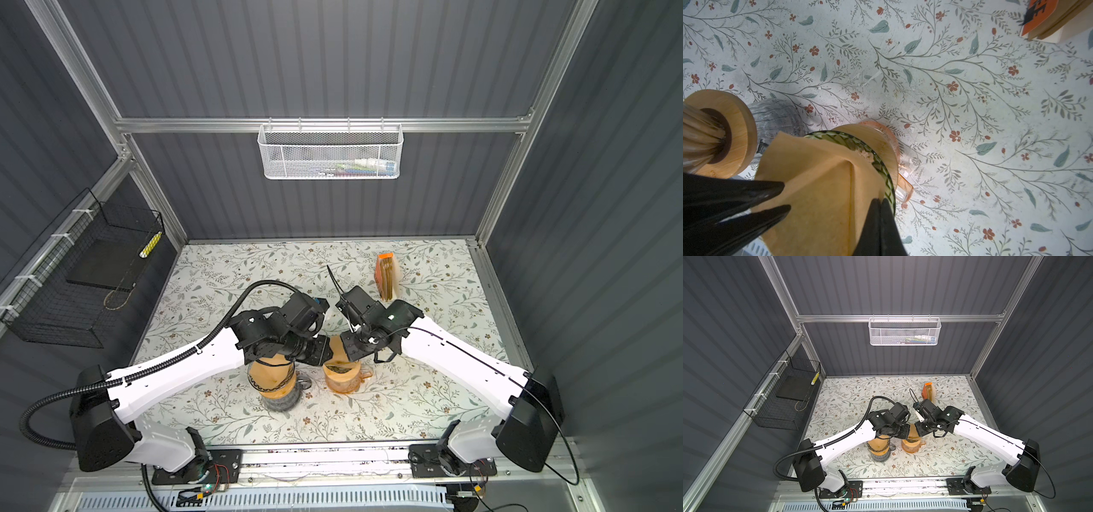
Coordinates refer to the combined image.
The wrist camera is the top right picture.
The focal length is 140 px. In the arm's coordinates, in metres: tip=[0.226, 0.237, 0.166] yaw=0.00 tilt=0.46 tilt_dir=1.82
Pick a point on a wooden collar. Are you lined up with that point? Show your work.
Wooden collar: pixel (738, 124)
Where the gripper would land: (890, 153)
Error right in the picture ≈ -0.163 m
Error up in the picture ≈ 0.050 m
Picture right, in the arm's axes = (cos(yaw), sin(yaw)) = (cos(0.00), sin(0.00)) = (1.000, 0.000)
Picture up, in the arm's axes = (-sin(yaw), cos(yaw)) = (0.000, 1.000)
Move = error right × picture right + error up × picture up = -0.163 × (1.000, 0.000) + 0.050 × (0.000, 1.000) = (-0.163, 0.050) m
New position = tip + move = (0.226, 0.237) + (-0.163, 0.050) = (0.063, 0.287) m
Distance to move = √((-0.163)² + 0.050²) = 0.170 m
Lined up (within 0.02 m)? 0.170 ≥ 0.02, so no
